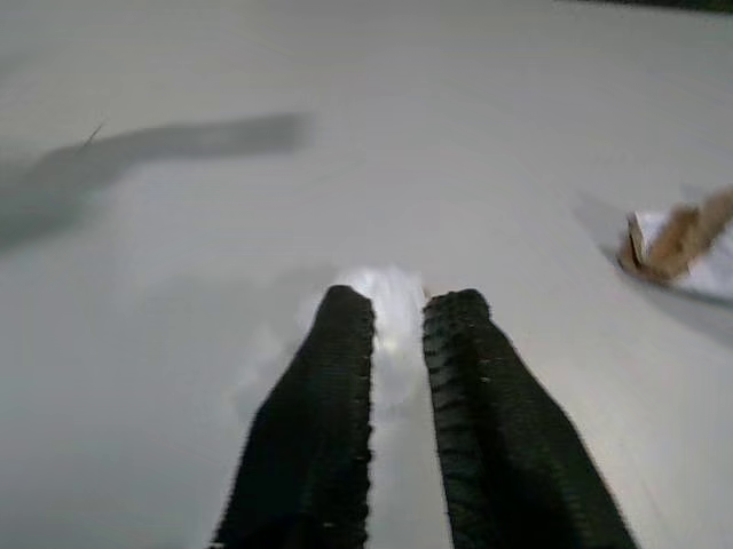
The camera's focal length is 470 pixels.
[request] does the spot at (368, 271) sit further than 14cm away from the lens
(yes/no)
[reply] Yes.
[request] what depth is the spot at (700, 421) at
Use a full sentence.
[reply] Relative to the camera, the spot at (700, 421) sits at a depth of 18.1cm.
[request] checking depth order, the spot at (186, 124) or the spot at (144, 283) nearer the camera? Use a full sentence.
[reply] Between the spot at (186, 124) and the spot at (144, 283), the one more in the foreground is the spot at (144, 283).
